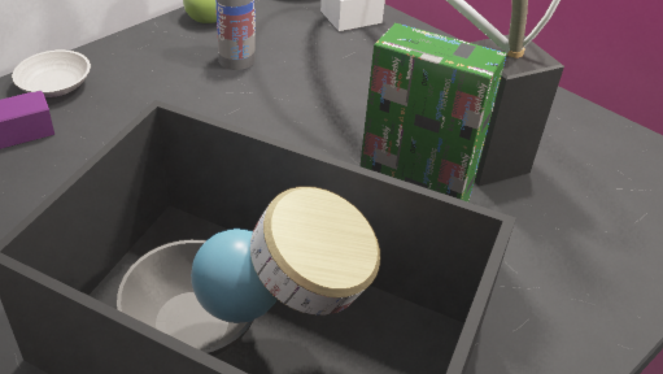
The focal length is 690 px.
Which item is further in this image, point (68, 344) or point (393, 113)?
point (393, 113)

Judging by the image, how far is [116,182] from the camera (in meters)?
0.547

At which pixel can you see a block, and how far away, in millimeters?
(9,121), 679 millimeters

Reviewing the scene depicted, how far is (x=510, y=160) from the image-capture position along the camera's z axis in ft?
2.270

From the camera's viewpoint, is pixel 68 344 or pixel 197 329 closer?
pixel 68 344

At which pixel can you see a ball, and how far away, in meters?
(230, 279), 0.471 meters

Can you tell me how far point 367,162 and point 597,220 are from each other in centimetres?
22.0

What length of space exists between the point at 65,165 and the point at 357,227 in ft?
1.157

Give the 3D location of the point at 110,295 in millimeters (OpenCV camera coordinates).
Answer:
(-183, 91, 566)

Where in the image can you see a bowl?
[52,73]

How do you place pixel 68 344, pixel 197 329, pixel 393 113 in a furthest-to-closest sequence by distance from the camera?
pixel 393 113 → pixel 197 329 → pixel 68 344

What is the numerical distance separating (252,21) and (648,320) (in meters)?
0.495

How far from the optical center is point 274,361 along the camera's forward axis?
53.5 centimetres

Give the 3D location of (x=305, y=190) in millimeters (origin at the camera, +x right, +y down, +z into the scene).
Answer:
(-18, 2, 488)

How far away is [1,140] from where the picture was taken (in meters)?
0.689

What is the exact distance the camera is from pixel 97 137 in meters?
0.721

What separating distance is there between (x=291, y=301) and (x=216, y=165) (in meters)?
0.171

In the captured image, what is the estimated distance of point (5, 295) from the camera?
0.460m

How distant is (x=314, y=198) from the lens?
19.18 inches

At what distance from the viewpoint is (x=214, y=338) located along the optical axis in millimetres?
540
